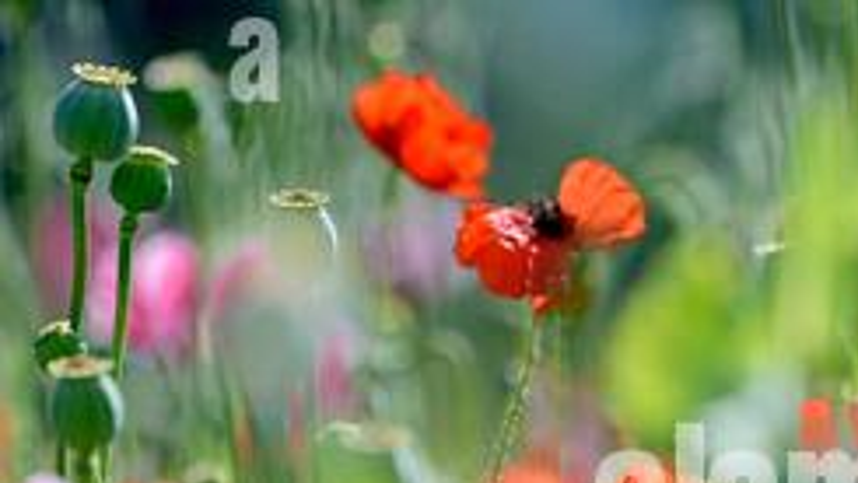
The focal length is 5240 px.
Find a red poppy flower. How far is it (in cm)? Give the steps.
Location: (548, 232)
Opposite edges: (467, 267), (639, 194)
Span in the image = √((639 - 467)² + (267 - 194)²) = 187 px
Real span ≈ 7.2 cm
Depth = focal length · real span / span in the image = 5240 · 7.2 / 187 = 201.8 cm
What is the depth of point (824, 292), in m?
1.21
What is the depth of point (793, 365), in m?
1.21
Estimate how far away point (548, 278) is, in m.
2.02
